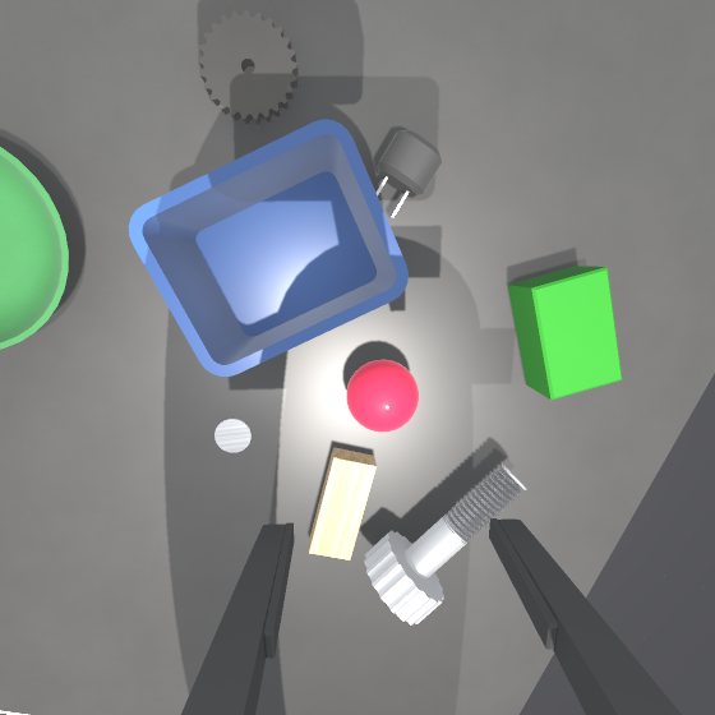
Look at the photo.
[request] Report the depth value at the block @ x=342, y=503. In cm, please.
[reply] About 25.7 cm.
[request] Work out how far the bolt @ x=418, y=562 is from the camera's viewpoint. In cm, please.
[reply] About 25.0 cm.
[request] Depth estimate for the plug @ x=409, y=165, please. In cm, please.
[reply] About 20.8 cm.
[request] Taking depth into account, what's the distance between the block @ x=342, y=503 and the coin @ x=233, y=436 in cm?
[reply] About 7.6 cm.
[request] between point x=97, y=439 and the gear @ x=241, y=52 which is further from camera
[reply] Point x=97, y=439.
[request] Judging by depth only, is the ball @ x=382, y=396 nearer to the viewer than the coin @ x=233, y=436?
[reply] Yes.
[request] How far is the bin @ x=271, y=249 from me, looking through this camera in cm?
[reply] About 23.4 cm.
